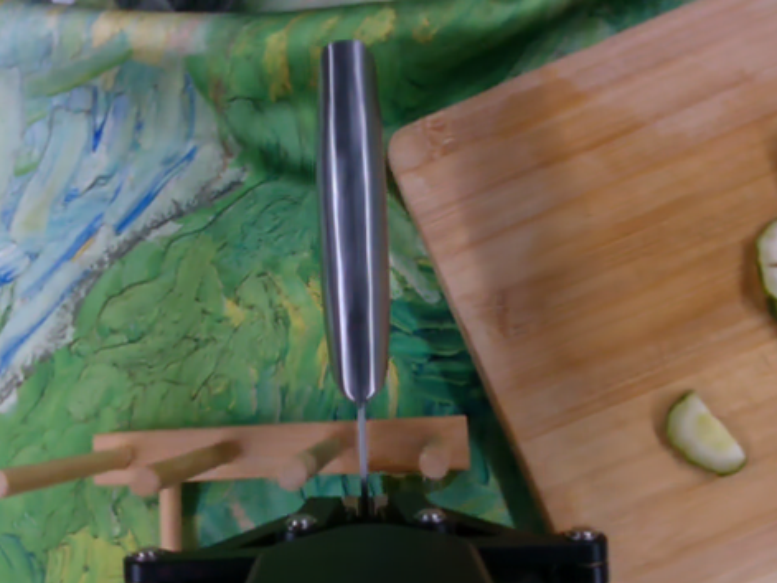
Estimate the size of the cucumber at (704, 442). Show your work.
Actual span ≈ 3.3 cm
Edge pixels: (673, 406), (730, 472)
Span in the image = sqrt((730 - 673)^2 + (472 - 406)^2) = 87 px
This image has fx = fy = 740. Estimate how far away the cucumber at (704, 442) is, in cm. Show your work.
Depth = focal length * actual span / span in the image = 740 * 3.3 / 87 = 28.1 cm
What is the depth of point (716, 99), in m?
0.31
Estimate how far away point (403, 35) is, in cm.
30.1
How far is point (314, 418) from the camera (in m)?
0.32
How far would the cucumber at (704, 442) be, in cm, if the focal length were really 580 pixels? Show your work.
Depth = focal length * actual span / span in the image = 580 * 3.3 / 87 = 22.0 cm
